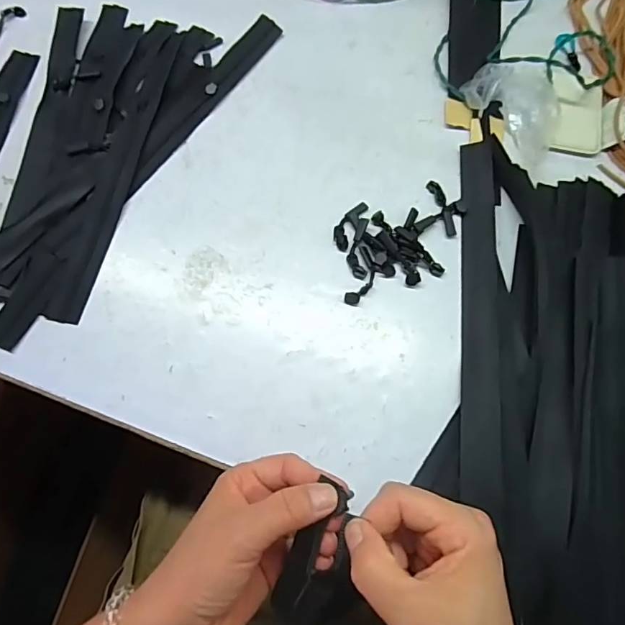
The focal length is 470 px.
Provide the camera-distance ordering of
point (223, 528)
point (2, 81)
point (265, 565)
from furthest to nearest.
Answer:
point (2, 81) > point (265, 565) > point (223, 528)

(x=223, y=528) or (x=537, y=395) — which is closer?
(x=223, y=528)

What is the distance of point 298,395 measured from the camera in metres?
0.40

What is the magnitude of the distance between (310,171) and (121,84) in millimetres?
228

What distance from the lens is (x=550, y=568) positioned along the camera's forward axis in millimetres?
352

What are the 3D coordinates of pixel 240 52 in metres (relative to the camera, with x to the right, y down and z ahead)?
(-0.083, -0.298, 0.512)

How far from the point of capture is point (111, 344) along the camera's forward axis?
16.11 inches

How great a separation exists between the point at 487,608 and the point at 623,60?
55.3 cm

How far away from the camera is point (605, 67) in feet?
1.64

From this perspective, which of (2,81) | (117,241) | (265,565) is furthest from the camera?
(2,81)

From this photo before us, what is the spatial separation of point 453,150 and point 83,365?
40.9cm

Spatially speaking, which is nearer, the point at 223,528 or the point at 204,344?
the point at 223,528

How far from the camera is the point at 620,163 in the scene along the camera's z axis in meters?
0.47

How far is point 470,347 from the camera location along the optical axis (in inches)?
16.27

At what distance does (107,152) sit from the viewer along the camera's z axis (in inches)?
17.94

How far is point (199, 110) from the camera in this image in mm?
482

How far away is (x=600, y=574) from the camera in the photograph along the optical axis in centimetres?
36.5

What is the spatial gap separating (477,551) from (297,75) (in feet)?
1.56

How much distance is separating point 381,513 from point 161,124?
414 mm

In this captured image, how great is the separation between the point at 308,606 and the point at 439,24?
1.957ft

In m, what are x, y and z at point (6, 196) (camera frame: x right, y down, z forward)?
(-0.302, -0.116, 0.444)

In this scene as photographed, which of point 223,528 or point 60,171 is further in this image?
point 60,171

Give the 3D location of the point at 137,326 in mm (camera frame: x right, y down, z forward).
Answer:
(-157, 11, 414)
